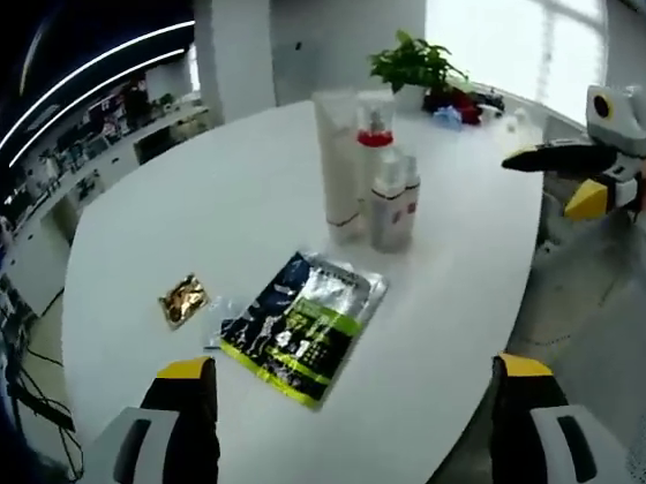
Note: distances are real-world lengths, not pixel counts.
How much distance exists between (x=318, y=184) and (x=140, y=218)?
1.356ft

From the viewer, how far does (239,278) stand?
0.936 feet

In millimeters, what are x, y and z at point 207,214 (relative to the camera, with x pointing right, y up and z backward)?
(-209, 50, -402)

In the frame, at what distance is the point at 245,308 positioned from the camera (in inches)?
9.93

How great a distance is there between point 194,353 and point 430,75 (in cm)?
104.7

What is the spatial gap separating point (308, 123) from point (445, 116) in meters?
0.481

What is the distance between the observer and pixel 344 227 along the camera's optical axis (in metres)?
0.297

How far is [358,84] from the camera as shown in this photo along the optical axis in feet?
7.546

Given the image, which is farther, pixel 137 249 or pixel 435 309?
pixel 137 249

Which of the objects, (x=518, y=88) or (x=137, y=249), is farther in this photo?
(x=518, y=88)

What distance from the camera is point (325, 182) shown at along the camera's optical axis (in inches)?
10.15

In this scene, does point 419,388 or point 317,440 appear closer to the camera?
point 317,440

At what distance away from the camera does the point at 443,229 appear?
1.042 feet

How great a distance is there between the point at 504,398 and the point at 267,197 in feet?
1.377

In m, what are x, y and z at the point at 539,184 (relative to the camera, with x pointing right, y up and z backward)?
(0.524, 0.154, -0.413)

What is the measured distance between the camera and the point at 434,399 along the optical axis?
0.161 meters

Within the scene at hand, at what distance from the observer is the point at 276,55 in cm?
262.7

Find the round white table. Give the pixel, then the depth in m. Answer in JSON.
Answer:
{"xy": [185, 220], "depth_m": 0.399}
